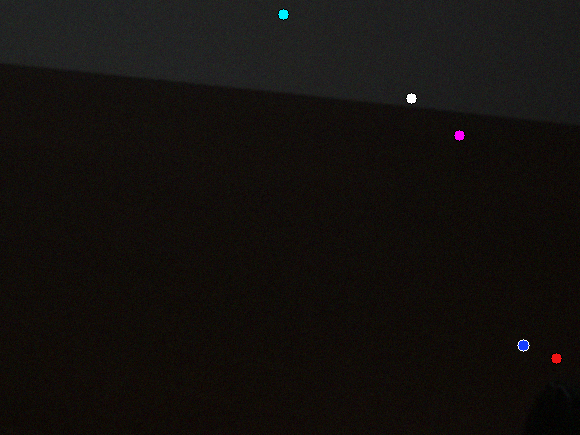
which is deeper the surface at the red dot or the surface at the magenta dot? the surface at the magenta dot
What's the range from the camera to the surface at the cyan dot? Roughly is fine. 602 mm
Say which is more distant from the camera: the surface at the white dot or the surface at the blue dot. the surface at the white dot
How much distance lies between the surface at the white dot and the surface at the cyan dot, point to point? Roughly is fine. 135 mm
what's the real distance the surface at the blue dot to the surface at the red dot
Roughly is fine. 16 mm
